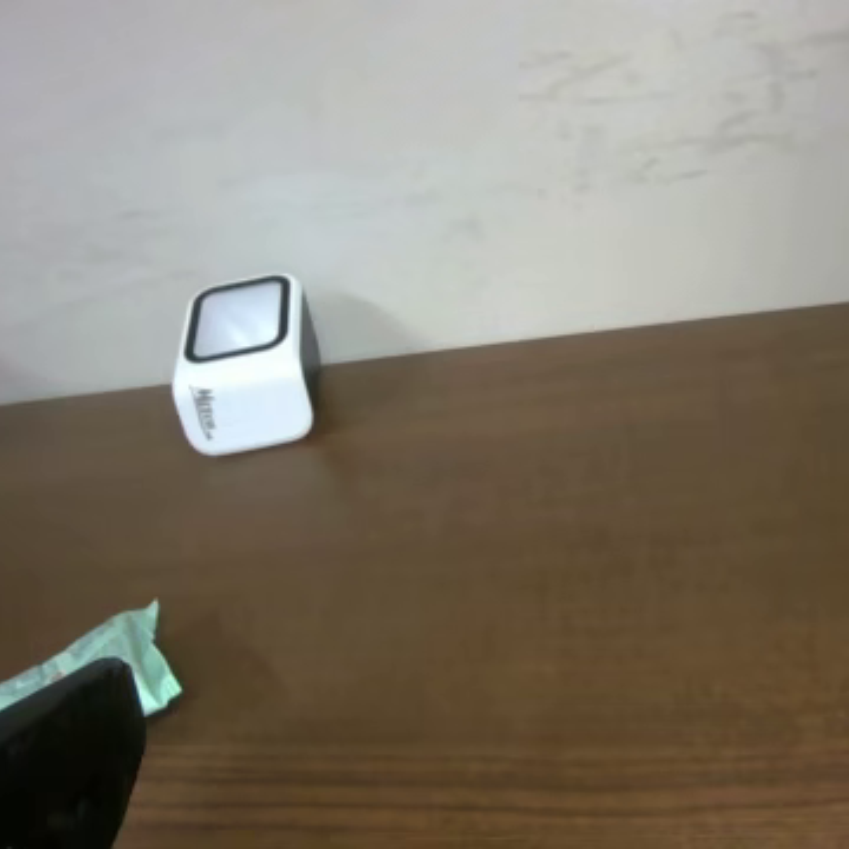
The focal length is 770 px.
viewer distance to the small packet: 327mm
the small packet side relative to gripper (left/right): Left
